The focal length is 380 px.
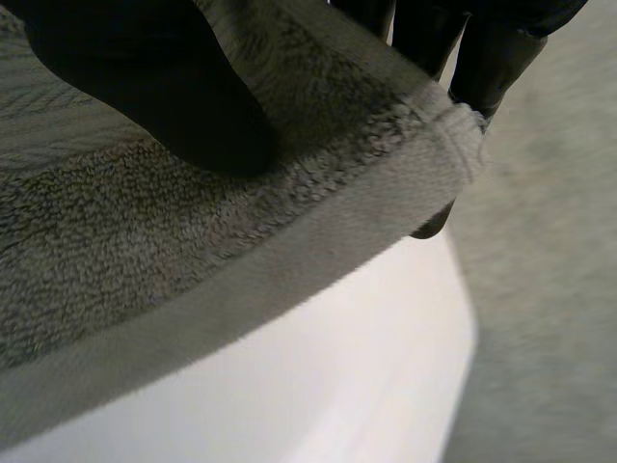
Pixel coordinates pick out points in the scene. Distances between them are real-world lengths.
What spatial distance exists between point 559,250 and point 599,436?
0.995ft

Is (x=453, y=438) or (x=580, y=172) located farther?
(x=453, y=438)

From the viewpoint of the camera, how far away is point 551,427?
0.610 m

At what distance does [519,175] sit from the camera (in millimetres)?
528

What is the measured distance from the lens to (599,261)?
50.8cm

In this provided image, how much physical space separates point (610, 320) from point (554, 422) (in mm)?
204

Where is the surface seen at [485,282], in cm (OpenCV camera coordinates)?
(28.5, 8.5, 59.8)

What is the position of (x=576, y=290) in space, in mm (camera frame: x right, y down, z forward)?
(385, 88, 533)

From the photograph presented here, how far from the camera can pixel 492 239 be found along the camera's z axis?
57.3 centimetres

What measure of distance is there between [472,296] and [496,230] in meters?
0.120

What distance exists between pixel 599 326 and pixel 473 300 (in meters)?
0.166

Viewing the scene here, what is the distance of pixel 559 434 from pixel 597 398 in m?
0.094

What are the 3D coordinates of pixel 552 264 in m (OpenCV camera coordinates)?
(0.355, 0.052, 0.539)

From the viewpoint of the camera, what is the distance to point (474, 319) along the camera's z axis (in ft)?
2.037

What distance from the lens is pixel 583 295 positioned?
53.0cm

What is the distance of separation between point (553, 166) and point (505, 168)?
0.190ft

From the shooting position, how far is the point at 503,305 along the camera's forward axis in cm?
59.3

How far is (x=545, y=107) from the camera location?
48.9 cm

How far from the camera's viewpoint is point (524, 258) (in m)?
0.557

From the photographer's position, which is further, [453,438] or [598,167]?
[453,438]
